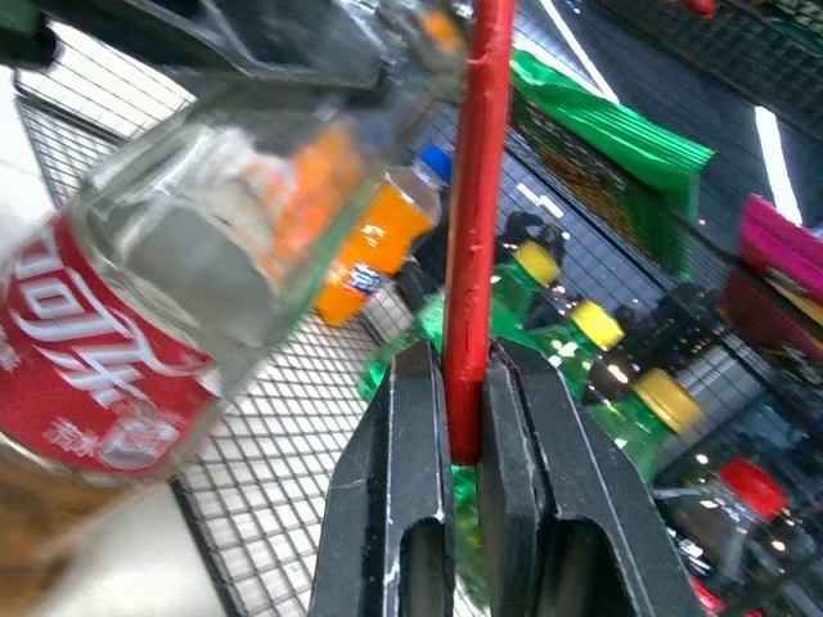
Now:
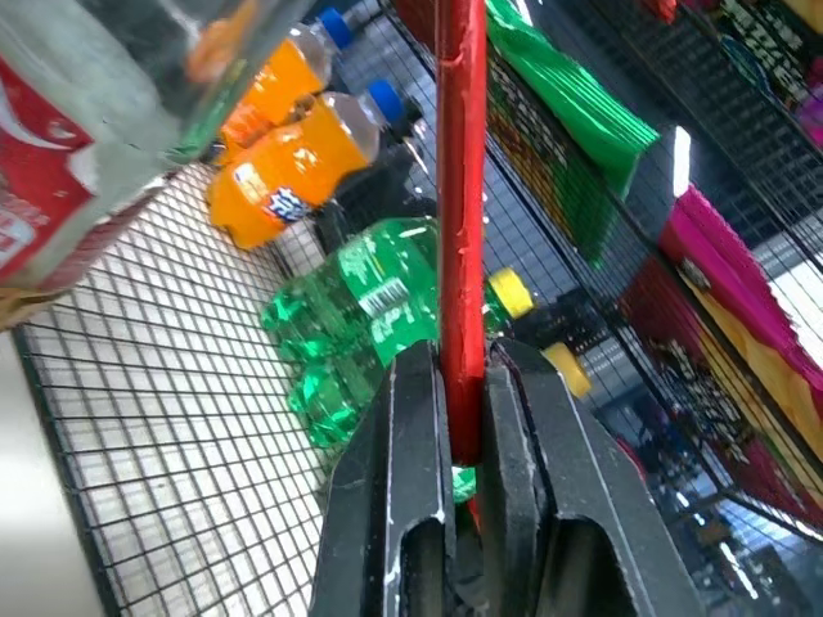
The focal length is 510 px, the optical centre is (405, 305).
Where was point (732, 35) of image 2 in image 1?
[780, 17]
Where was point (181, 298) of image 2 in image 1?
[286, 385]
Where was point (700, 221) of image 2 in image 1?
[776, 231]
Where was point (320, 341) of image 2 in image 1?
hidden
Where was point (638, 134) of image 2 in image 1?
[690, 155]
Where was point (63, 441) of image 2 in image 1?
[207, 539]
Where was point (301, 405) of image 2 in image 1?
hidden
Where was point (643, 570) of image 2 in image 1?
on the gripper
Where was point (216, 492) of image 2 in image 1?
hidden
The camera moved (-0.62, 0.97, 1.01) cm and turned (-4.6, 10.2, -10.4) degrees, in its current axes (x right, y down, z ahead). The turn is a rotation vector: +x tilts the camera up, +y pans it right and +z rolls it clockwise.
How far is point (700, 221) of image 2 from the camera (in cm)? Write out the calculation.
In image 1: (776, 231)
Lens distortion: small
Without the rotation = (776, 231) rotated by (4.6, -10.2, 10.4) degrees = (665, 253)
Disparity in x = 665 - 700 = -35 px
Pixels from centre = 665 - 405 = 260 px
Depth = (focal length * move right - pixels from centre * move ahead) / disparity = (510 * (-0.62) - 260 * 1.01) / (-35) = (-316.2 - 262.6) / (-35) = -578.8 / (-35) = 16.5 cm
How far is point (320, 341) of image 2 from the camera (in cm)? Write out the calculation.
In image 1: hidden, so can't triangulate
Depth ≈ 32.9 cm
